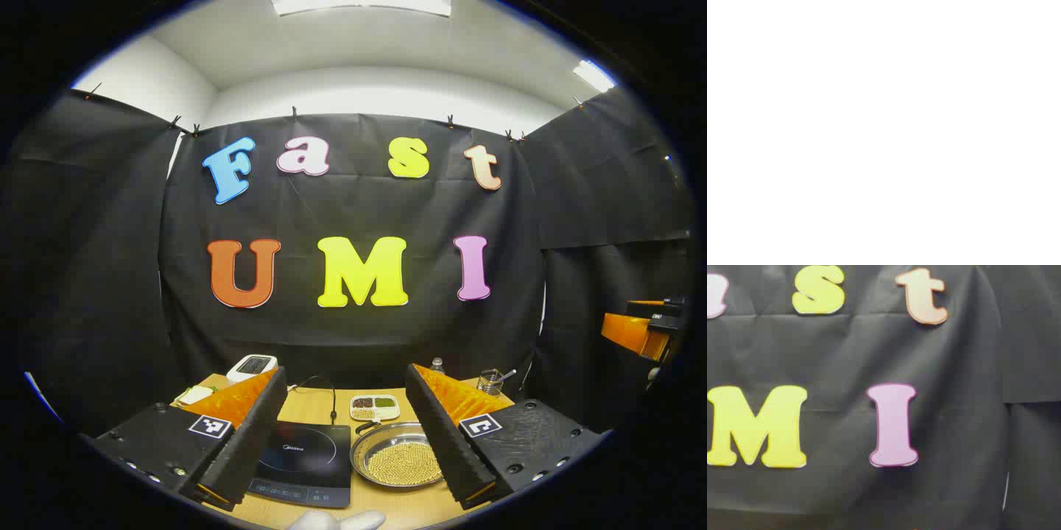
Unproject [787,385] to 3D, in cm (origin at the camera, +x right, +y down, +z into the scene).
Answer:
(-32.3, -5.0, 91.2)

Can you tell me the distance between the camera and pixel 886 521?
90.0cm

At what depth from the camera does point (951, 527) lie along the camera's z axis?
36.67 inches

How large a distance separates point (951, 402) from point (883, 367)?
28.1 cm

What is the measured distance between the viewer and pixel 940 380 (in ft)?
3.21

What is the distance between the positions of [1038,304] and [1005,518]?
2.913 feet

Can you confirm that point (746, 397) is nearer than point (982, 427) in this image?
Yes

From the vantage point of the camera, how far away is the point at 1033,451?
2.853 ft

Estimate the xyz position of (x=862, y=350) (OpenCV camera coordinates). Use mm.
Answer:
(-69, -186, 968)

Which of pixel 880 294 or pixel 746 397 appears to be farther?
pixel 880 294

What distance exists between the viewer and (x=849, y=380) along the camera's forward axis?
95.0cm

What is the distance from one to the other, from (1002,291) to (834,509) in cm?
116.3

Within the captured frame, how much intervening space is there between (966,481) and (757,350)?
0.92 metres

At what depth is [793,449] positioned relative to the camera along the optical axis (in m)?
0.88

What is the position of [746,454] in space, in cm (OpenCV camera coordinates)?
(-45.1, 20.9, 83.6)

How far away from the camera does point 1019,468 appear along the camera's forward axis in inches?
36.18

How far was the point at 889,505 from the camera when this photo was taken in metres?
0.91

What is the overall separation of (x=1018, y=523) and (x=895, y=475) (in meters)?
0.51

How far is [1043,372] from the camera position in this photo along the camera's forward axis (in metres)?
0.85

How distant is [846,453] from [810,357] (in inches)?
15.57
